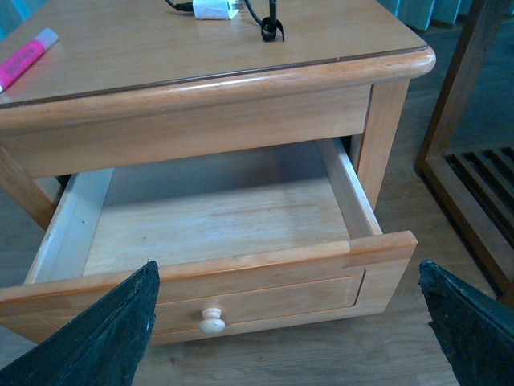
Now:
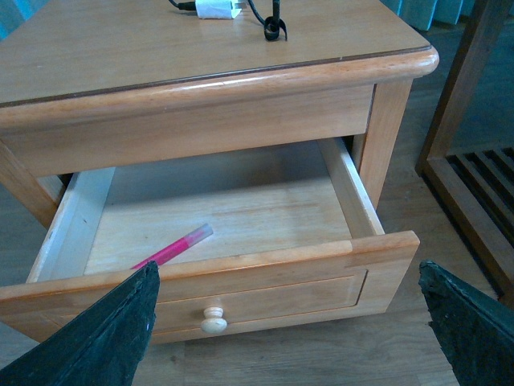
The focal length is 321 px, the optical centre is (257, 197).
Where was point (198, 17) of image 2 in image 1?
[196, 18]
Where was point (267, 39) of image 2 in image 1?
[264, 40]
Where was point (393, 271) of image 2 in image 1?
[391, 271]
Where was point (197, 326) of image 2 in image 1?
[195, 327]
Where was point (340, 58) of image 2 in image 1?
[337, 58]
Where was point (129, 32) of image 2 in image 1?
[127, 33]
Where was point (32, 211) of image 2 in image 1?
[30, 213]
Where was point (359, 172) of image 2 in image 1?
[357, 172]
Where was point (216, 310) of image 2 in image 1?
[214, 311]
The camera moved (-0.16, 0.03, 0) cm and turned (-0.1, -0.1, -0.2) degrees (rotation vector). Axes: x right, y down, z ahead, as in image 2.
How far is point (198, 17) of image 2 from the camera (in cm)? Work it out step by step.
Same point in image 1: (196, 18)
Lens distortion: small
With the camera's turn undone = (196, 18) rotated by (0.1, 0.1, 0.2) degrees = (197, 17)
Shift in x = 197 - 198 = -1 px, too small to triangulate
Depth ≈ 39.2 cm
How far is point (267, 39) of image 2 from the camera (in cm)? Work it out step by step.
Same point in image 1: (264, 40)
Lens distortion: small
With the camera's turn undone = (264, 40) rotated by (0.1, 0.1, 0.2) degrees = (265, 39)
Shift in x = 265 - 267 = -2 px, too small to triangulate
Depth ≈ 32.2 cm
